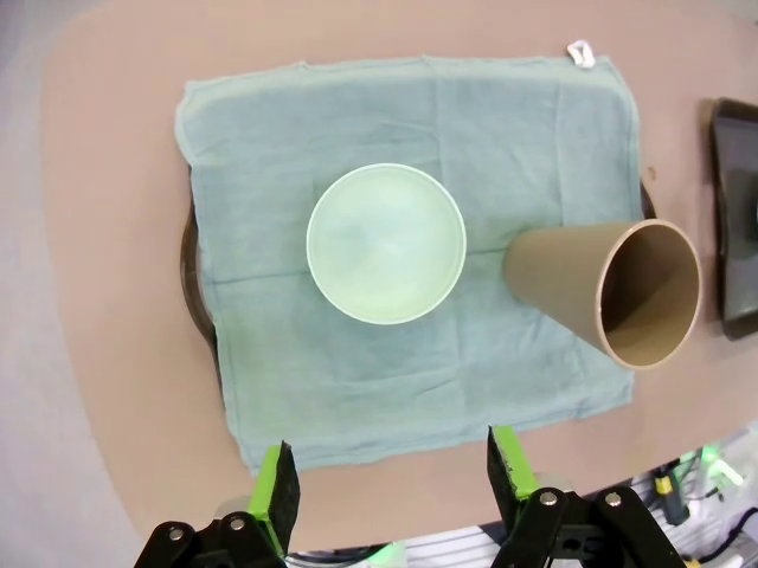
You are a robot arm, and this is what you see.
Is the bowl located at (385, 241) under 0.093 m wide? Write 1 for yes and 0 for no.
0
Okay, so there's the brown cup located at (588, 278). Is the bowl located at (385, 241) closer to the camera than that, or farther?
farther
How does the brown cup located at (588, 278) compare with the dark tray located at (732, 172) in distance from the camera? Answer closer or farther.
closer
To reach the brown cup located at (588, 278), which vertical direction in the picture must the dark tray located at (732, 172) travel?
down
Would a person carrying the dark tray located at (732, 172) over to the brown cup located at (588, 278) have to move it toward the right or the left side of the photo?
left
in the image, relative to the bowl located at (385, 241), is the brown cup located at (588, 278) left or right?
right
